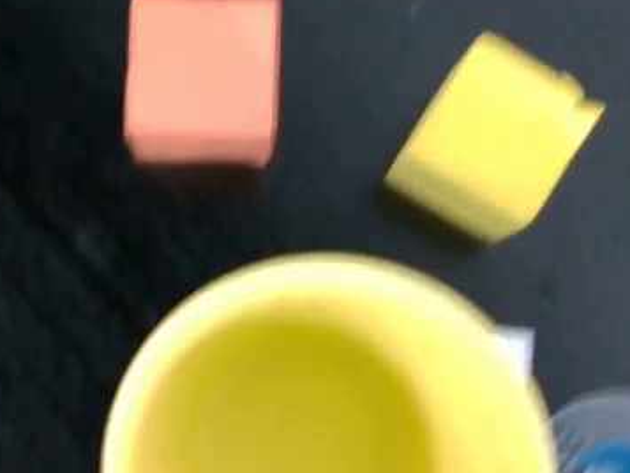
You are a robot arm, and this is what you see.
**Question:** How far into the scene is pixel x=78, y=352, counting from the camera? (in metres) No need to be exact.
**Answer:** roughly 0.28 m

**Question:** How far does pixel x=18, y=32 lie from the point of view of this shot? (in metres) No need to be exact.
**Answer:** roughly 0.29 m

**Question:** How far from the camera would you say pixel x=442, y=78 is? (in metres) No need to be exact.
**Answer:** roughly 0.30 m

**Question:** What's the range from the camera to pixel x=163, y=43? (in metres) No need to be exact.
**Answer:** roughly 0.26 m

**Question:** Can you measure pixel x=18, y=32 to pixel x=163, y=43? (in metres) No need to be exact.
**Answer:** roughly 0.06 m

**Question:** I need to know: is pixel x=36, y=397 over 0.1 m from the camera? Yes or no?
**Answer:** yes

